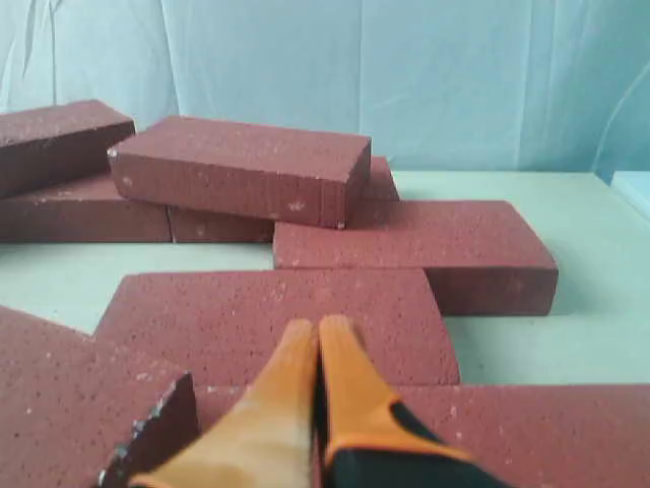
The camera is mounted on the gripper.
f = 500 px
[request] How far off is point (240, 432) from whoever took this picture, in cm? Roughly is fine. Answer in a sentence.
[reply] Point (240, 432) has a depth from the camera of 7 cm.
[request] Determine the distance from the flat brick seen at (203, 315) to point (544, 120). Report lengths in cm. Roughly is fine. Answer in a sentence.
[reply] Taking depth into account, the flat brick seen at (203, 315) and point (544, 120) are 54 cm apart.
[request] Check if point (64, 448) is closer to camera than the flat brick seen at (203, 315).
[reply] yes
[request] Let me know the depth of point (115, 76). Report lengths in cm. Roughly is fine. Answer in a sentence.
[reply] Seen from the camera, point (115, 76) lies at a depth of 66 cm.
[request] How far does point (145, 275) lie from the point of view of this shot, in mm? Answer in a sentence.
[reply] Relative to the camera, point (145, 275) sits at a depth of 390 mm.
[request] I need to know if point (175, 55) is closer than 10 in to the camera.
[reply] no
